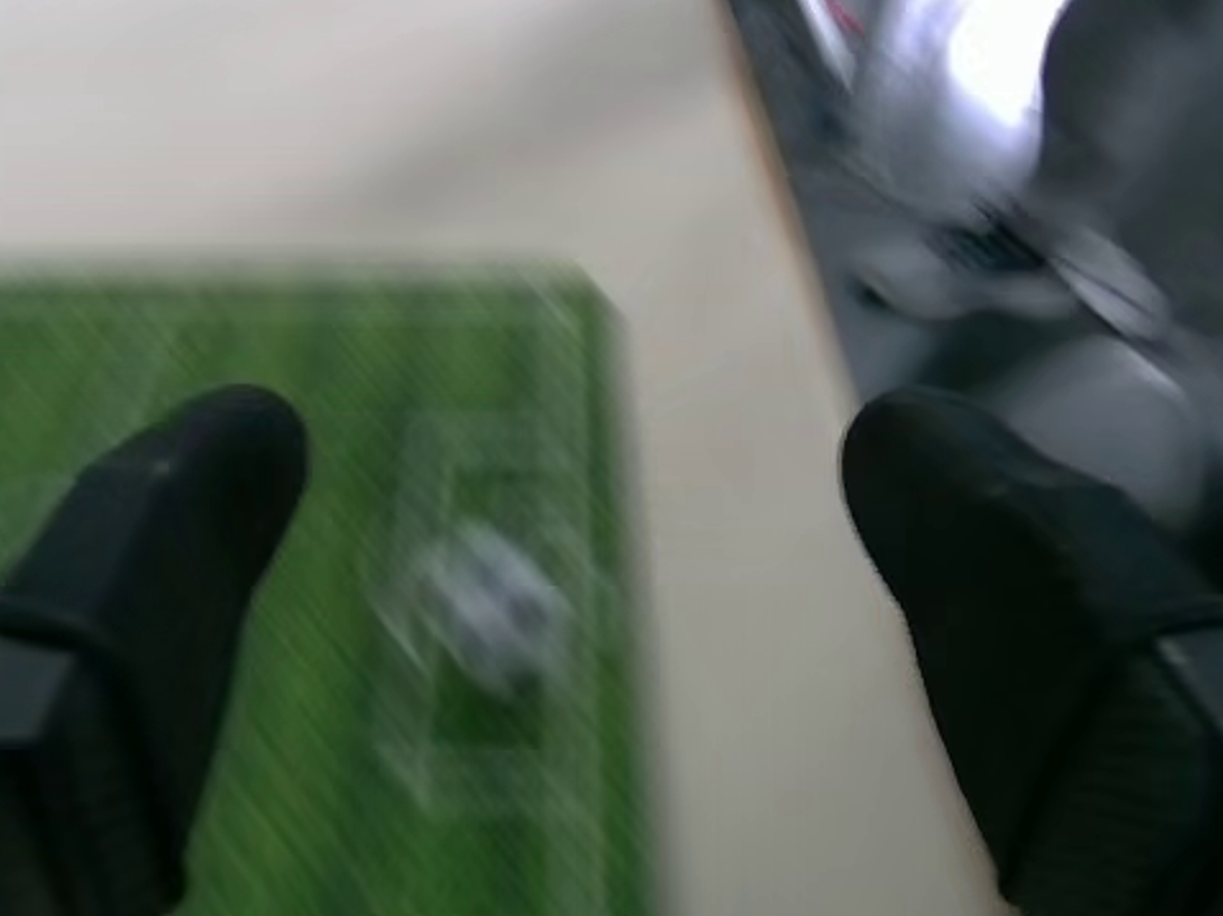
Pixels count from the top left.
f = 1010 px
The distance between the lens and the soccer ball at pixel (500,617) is 19.0 cm.
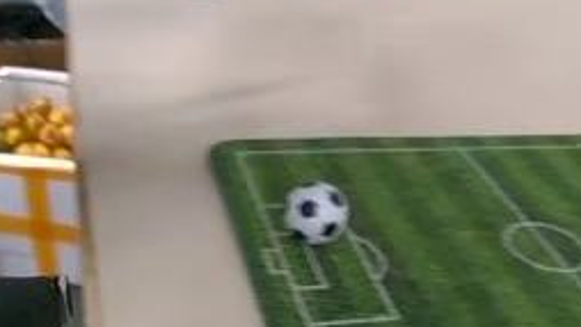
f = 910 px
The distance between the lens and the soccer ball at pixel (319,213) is 32.0 cm.
